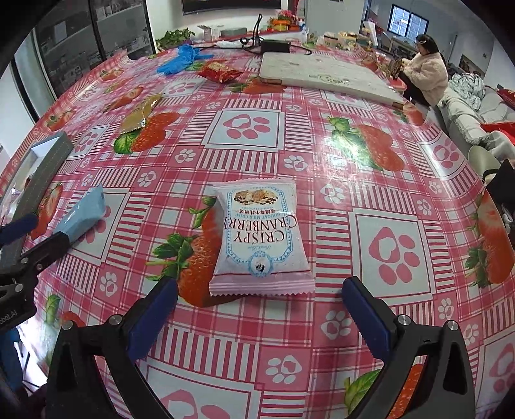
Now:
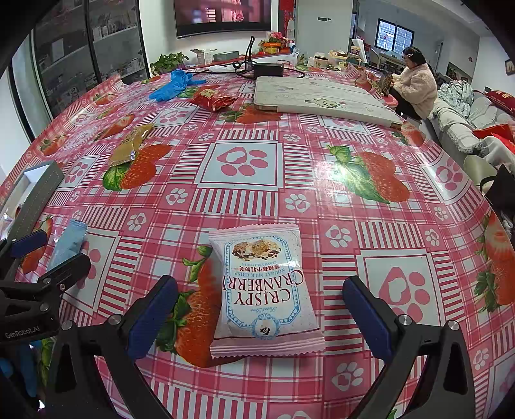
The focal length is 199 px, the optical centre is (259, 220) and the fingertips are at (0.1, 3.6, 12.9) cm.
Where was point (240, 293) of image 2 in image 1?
[239, 232]
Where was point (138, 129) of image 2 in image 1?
[148, 99]
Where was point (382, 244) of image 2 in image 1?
[374, 205]
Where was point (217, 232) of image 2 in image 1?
[221, 184]
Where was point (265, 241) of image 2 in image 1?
[263, 190]
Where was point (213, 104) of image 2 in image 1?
[220, 76]
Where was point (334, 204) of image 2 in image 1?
[330, 166]
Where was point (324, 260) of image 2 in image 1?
[317, 213]
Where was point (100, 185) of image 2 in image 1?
[111, 150]
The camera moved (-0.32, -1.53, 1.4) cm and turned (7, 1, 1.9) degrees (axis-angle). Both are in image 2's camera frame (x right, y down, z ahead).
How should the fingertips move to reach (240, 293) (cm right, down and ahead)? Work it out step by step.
In image 1: (239, 232)
Lens distortion: too large to triangulate
Estimated depth ≈ 9.1 cm
Right of the camera ≈ -0.9 cm
Down from the camera ≈ 3.5 cm
Offset = (right, down, depth) - fingertips = (-0.9, 3.5, 9.1) - (0.1, 3.6, 12.9) = (-1.0, -0.1, -3.8) cm
Would the fingertips close on that exact spot? maybe
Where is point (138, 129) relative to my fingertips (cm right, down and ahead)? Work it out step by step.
In image 1: (148, 99)
Lens distortion: too large to triangulate
Estimated depth ≈ 20.9 cm
Right of the camera ≈ -16.1 cm
Down from the camera ≈ -12.1 cm
Offset = (right, down, depth) - fingertips = (-16.1, -12.1, 20.9) - (0.1, 3.6, 12.9) = (-16.2, -15.7, 8.0) cm
Would the fingertips close on that exact spot? no
